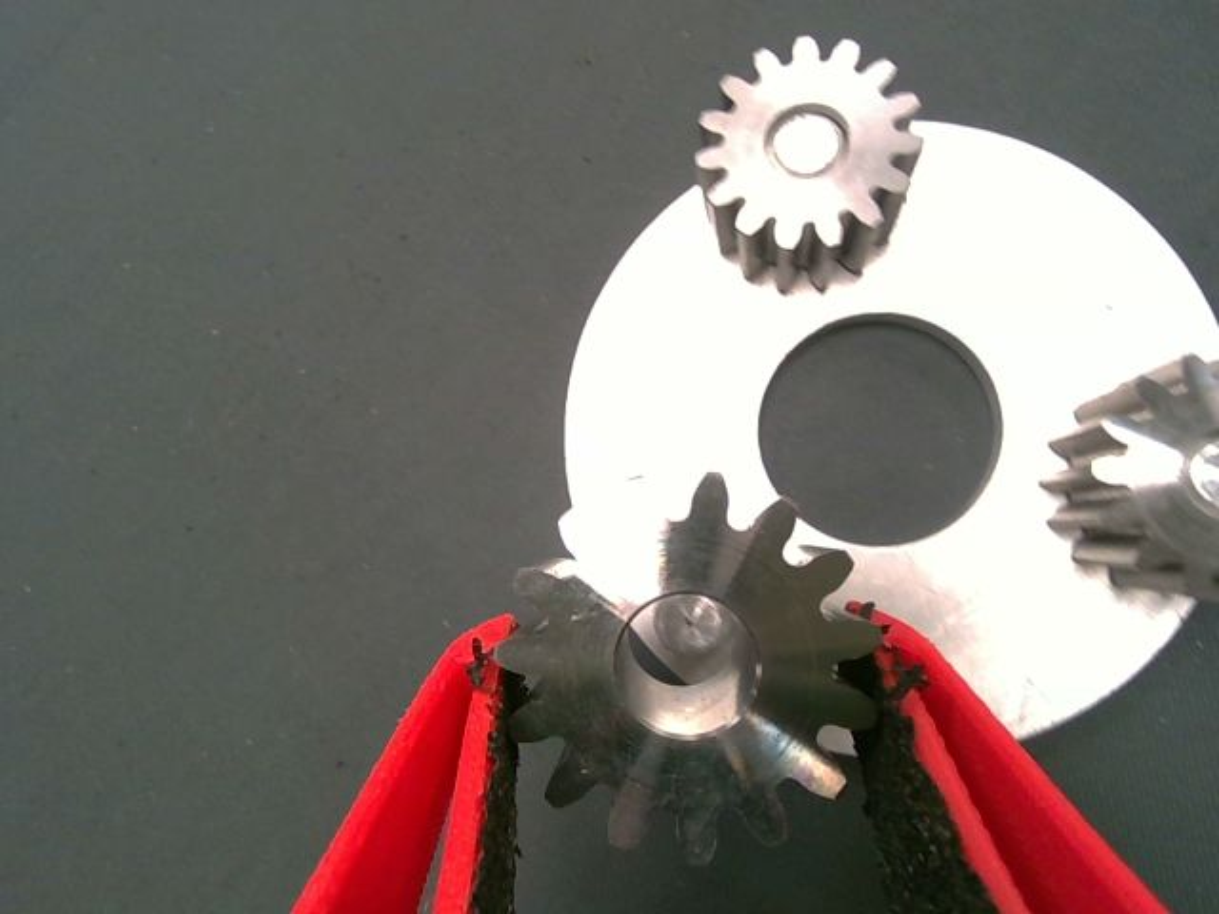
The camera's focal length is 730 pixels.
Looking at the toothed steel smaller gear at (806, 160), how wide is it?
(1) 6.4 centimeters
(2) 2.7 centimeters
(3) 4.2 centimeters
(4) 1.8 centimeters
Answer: (3)
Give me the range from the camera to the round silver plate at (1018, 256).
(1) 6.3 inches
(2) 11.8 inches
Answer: (1)
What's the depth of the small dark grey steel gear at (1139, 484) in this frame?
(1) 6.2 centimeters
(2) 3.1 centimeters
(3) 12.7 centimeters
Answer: (3)
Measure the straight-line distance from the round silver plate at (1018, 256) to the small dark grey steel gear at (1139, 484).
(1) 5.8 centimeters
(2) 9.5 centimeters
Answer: (1)
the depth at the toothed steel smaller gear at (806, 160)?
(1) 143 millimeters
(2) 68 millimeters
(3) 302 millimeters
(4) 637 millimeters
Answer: (1)
